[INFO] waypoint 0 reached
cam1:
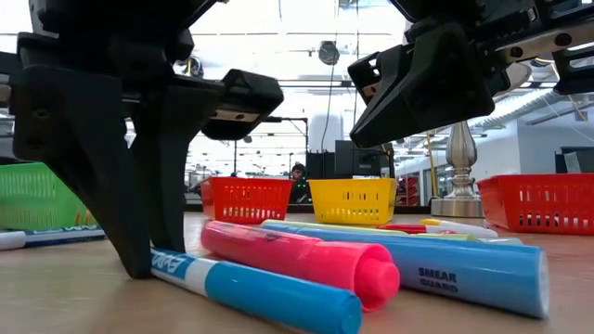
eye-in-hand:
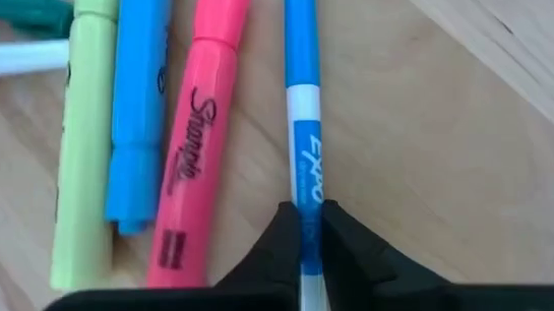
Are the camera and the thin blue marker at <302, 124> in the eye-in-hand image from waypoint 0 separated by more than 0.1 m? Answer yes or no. no
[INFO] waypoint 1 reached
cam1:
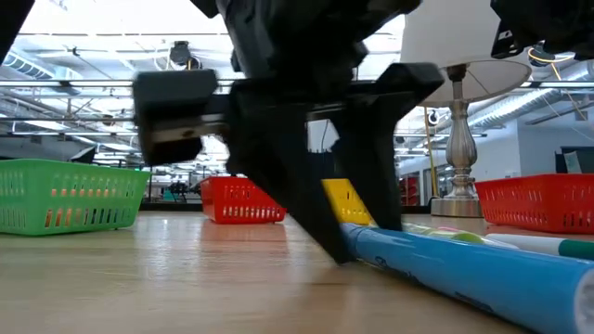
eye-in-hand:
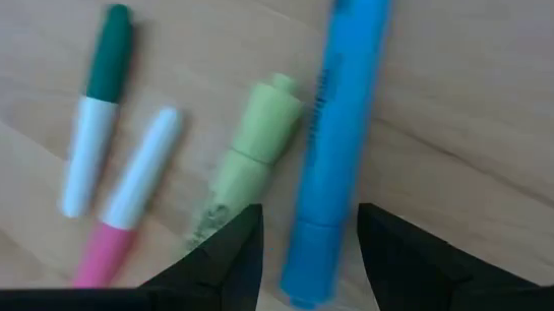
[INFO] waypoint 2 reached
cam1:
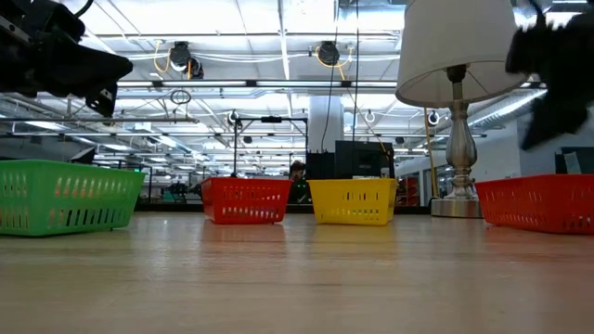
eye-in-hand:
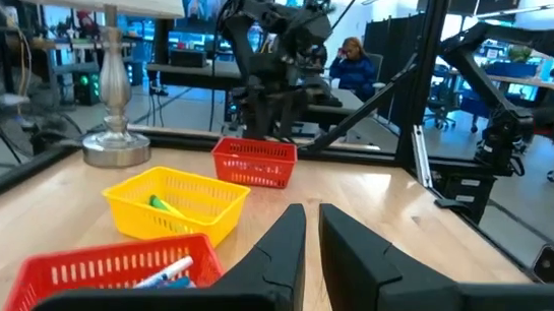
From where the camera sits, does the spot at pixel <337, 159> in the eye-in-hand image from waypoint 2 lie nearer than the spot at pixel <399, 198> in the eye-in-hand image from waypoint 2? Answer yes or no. no
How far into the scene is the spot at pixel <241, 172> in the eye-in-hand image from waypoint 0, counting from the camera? 0.096 m or so.
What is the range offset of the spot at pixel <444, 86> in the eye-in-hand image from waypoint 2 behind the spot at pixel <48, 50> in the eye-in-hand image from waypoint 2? Something like 1.756 m.
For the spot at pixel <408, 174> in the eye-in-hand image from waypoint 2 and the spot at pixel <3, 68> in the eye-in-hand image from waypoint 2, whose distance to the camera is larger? The spot at pixel <3, 68> in the eye-in-hand image from waypoint 2 is more distant.
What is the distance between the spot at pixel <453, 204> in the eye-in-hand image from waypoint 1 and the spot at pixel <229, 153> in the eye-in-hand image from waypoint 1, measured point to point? approx 0.083 m
